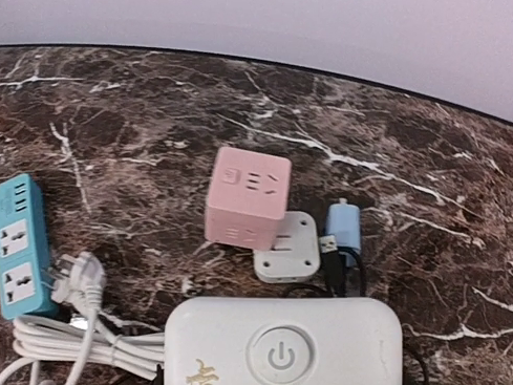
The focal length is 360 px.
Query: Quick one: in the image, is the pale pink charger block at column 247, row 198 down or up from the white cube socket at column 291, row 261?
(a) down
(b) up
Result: (b)
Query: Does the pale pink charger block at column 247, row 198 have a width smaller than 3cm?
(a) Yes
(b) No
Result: (b)
